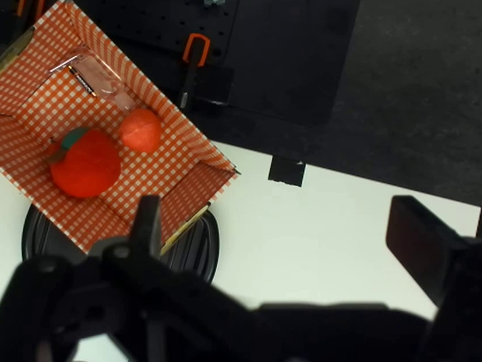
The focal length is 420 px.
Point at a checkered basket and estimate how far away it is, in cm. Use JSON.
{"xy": [34, 104], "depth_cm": 53.0}
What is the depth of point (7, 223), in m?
0.571
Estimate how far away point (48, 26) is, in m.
0.450
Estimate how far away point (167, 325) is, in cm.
9.2
